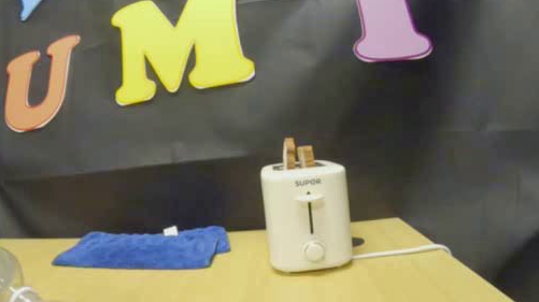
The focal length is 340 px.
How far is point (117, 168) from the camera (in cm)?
76.9
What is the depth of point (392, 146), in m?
0.654
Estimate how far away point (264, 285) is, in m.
0.464
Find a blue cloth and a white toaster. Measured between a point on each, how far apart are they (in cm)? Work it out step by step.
Blue cloth: pixel (114, 252), depth ≈ 62.3 cm
White toaster: pixel (305, 189), depth ≈ 46.6 cm
Offset in the image plane ≈ 37.7 cm
Depth offset = 62.3 − 46.6 = 15.7 cm
Total distance = √(offset in the image plane² + depth offset²) = √(37.7² + 15.7²) = 40.8 cm
